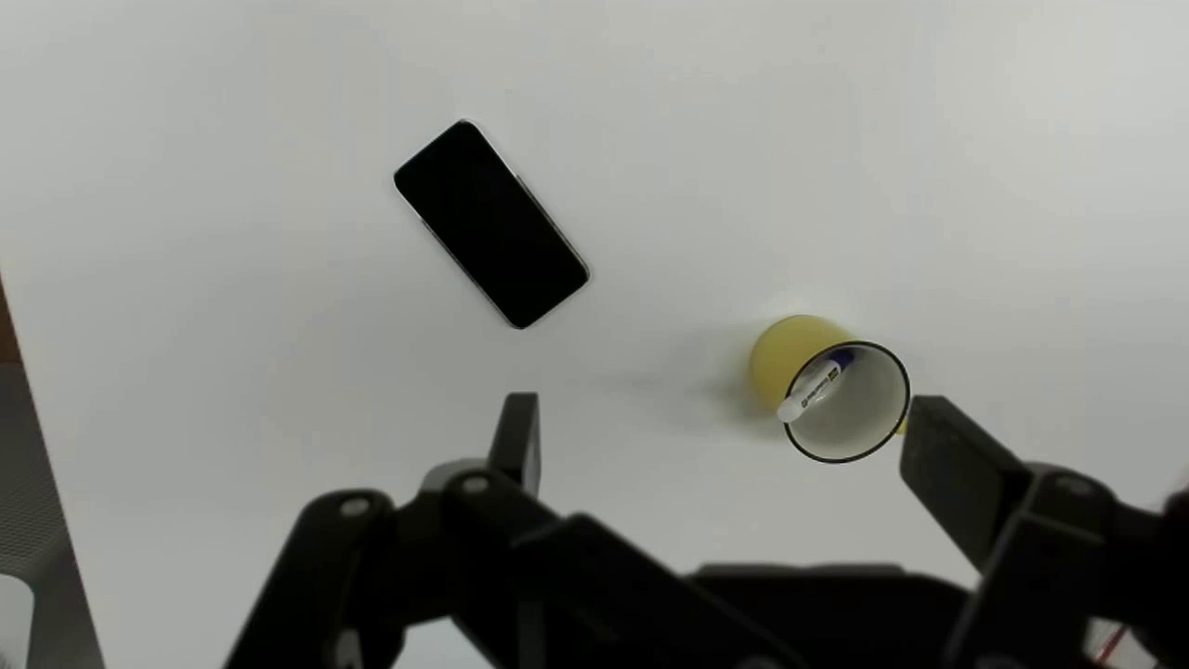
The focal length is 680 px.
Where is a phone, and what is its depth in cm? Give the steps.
Location: (480, 212)
Opposite edges: (426, 145), (556, 305)
Size in the image = √((556 − 426)² + (305 − 145)²) = 206 px
Real size ≈ 14.6 cm
Depth = focal length × real size ÷ size in the image = 680 × 14.6 ÷ 206 = 48.2 cm
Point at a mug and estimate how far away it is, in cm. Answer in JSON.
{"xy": [848, 424], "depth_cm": 53.0}
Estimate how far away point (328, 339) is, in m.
0.512
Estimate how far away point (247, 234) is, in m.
0.479
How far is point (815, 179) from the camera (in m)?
0.521
